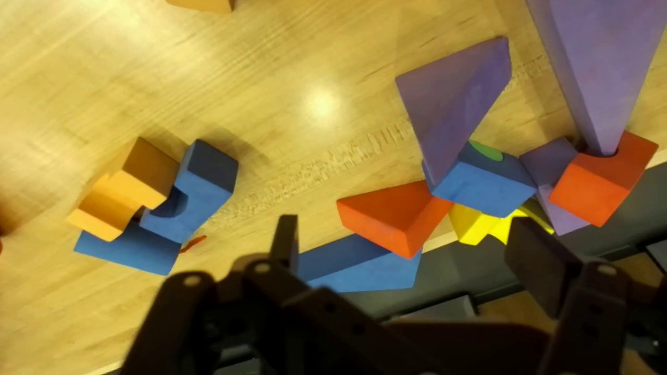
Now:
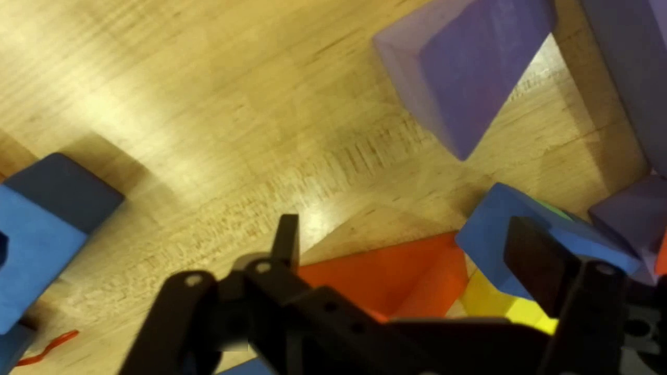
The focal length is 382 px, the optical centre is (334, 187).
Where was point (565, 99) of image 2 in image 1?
[526, 97]
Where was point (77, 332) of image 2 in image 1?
[205, 236]
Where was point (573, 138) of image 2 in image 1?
[530, 119]
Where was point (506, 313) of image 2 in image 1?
[474, 226]
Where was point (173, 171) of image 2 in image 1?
[269, 147]
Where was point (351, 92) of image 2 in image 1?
[386, 98]
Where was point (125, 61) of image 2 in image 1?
[242, 86]
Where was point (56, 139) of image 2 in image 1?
[196, 131]
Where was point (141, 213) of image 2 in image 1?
[247, 170]
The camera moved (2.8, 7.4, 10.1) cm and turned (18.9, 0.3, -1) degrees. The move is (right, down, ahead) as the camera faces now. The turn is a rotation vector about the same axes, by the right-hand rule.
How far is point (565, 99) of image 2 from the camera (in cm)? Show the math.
In image 1: (526, 97)
Lens distortion: small
Corrected for the turn = (526, 97) rotated by (-18.9, -0.3, 1) degrees = (520, 228)
Shift in y = 228 - 99 = 129 px
Pixels from centre = 228 - 187 = 41 px
Depth = (focal length · move down - pixels from centre · move ahead) / shift = (382 · 7.4 - 41 · 10.1) / 129 = (2826.8 - 414.1) / 129 = 2412.7 / 129 = 18.7 cm
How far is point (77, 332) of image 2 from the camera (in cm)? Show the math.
In image 1: (205, 236)
Lens distortion: small
Corrected for the turn = (205, 236) rotated by (-18.9, -0.3, 1) degrees = (187, 373)
Shift in x = 187 - 77 = 110 px
Pixels from centre = 187 - 334 = -147 px
Depth = (focal length · move right - pixels from centre · move ahead) / shift = (382 · 2.8 - (-147) · 10.1) / 110 = (1069.6 - (-1484.7)) / 110 = 2554.3 / 110 = 23.2 cm
